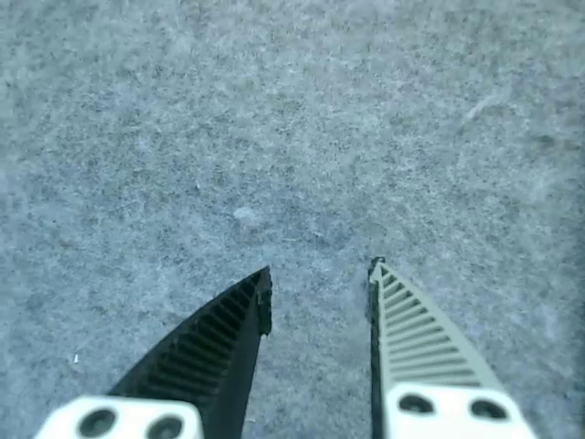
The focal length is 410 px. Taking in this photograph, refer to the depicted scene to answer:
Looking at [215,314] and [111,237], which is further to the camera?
[111,237]

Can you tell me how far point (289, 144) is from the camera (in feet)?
0.463

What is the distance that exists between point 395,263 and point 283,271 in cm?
3.8

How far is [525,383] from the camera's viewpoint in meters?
0.135

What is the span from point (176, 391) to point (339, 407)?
79mm

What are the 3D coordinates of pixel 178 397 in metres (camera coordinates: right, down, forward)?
(-0.021, 0.033, 0.078)

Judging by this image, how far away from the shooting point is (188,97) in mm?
144

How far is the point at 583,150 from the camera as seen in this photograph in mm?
133

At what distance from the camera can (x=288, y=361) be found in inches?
5.61

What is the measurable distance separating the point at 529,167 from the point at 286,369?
0.105 meters

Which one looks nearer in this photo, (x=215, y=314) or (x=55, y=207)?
(x=215, y=314)

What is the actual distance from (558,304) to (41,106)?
191 millimetres

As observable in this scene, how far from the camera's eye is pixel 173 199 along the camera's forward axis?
0.145 meters

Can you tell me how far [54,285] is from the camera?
15.1cm

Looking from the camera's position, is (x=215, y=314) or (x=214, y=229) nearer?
(x=215, y=314)

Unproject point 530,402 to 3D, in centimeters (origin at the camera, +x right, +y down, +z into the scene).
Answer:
(7.8, 6.0, 13.5)

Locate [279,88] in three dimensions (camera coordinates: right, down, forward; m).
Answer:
(-0.004, -0.045, 0.141)

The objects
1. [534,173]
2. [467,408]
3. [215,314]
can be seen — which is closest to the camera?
[467,408]

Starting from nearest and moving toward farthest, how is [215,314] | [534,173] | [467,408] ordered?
[467,408], [215,314], [534,173]

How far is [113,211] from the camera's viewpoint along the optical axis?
148 millimetres

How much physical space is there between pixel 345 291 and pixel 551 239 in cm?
6.8

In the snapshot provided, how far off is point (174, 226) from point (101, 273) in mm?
33

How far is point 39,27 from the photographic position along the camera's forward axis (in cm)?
15.0
